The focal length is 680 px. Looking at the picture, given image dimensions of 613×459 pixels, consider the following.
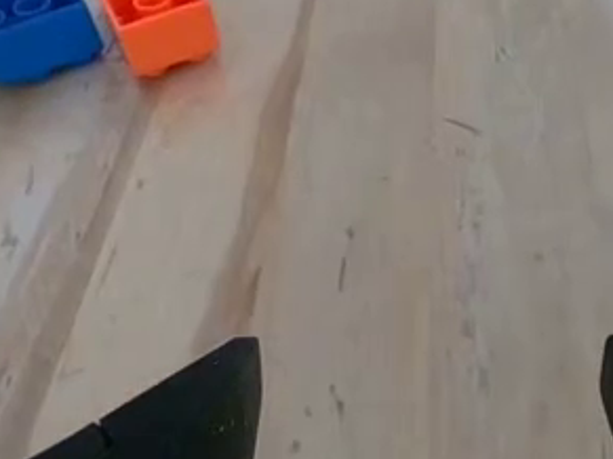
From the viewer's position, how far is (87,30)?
246mm

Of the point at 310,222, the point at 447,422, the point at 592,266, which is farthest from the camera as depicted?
the point at 310,222

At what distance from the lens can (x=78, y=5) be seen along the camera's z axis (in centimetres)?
23.9

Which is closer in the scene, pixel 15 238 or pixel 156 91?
pixel 15 238

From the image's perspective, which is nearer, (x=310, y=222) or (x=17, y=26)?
(x=310, y=222)

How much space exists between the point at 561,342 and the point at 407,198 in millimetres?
61

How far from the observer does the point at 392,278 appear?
18.0 cm

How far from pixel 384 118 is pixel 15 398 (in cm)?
13.3

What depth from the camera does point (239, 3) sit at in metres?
0.276

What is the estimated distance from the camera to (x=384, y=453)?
150 millimetres

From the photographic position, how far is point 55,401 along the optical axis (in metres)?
0.170

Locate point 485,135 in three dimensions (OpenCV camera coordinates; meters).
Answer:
(0.056, -0.029, 0.210)

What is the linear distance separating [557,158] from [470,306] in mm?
60

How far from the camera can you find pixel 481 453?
146 mm

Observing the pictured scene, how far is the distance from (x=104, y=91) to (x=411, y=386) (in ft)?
0.510

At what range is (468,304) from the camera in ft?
0.564

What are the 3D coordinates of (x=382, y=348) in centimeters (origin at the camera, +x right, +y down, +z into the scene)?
(1.9, 2.9, 16.7)

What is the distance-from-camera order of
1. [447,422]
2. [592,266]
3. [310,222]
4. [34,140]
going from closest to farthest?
[447,422]
[592,266]
[310,222]
[34,140]

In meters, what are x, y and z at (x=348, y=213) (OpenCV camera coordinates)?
(0.013, -0.004, 0.197)

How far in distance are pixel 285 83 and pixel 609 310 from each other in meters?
0.132

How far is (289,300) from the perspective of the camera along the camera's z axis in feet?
0.591
